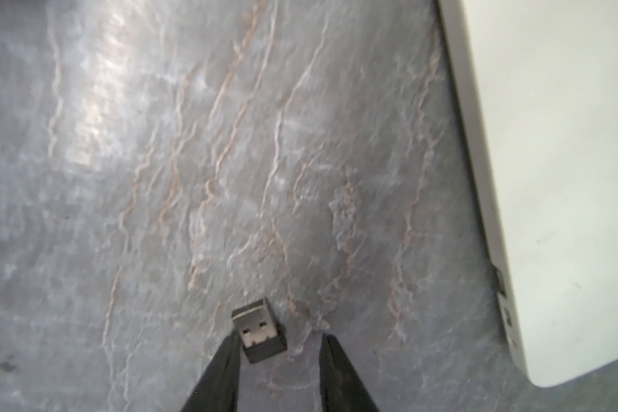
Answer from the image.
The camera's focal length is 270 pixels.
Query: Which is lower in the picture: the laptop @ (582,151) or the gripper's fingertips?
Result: The gripper's fingertips.
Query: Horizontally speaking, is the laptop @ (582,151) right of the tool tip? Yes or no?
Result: Yes.
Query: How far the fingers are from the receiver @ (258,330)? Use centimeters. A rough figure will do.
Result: 1
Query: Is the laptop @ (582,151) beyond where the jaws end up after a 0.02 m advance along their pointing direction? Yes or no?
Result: No.
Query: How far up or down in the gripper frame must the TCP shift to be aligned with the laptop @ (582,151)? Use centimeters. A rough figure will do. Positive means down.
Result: -7
